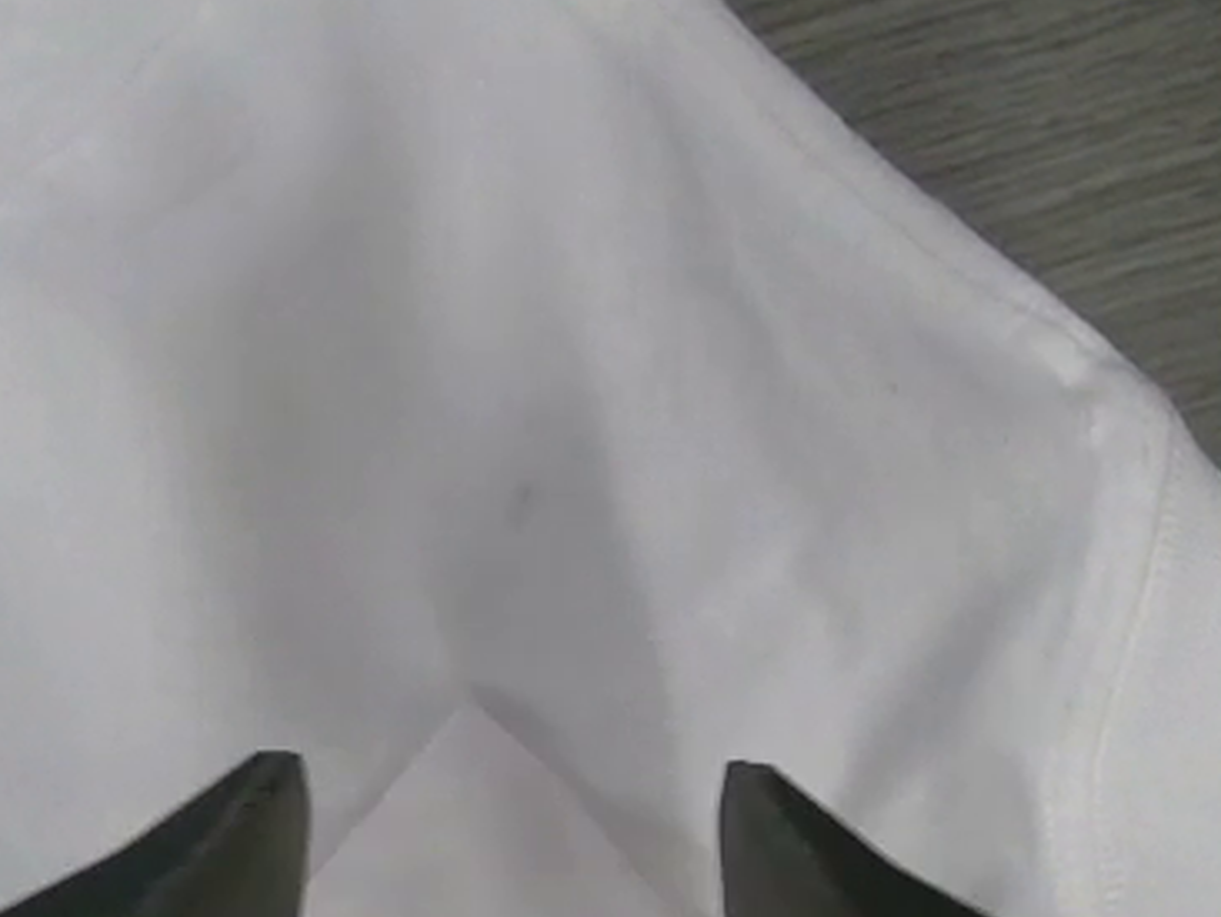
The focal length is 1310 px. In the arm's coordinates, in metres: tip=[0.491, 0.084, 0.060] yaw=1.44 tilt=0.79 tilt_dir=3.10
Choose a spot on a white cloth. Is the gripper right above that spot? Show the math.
White cloth: at (105, 321)
Where the gripper would land: (532, 741)
Gap right in the picture: about -0.060 m
Gap up in the picture: about 0.060 m
Picture right, in the arm's axes = (cos(yaw), sin(yaw)) = (cos(1.44), sin(1.44)) = (0.130, 0.991)
Picture up, in the arm's axes = (-sin(yaw), cos(yaw)) = (-0.991, 0.130)
Move = gap right * picture right + gap up * picture up = -0.060 * (0.130, 0.991) + 0.060 * (-0.991, 0.130) = (-0.067, -0.052) m
Target = tip + move = (0.491, 0.084) + (-0.067, -0.052) = (0.424, 0.032) m
Length of the move = sqrt((-0.067)^2 + (-0.052)^2) = 0.085 m
Lined up (within 0.02 m)? 0.085 >= 0.02, so no
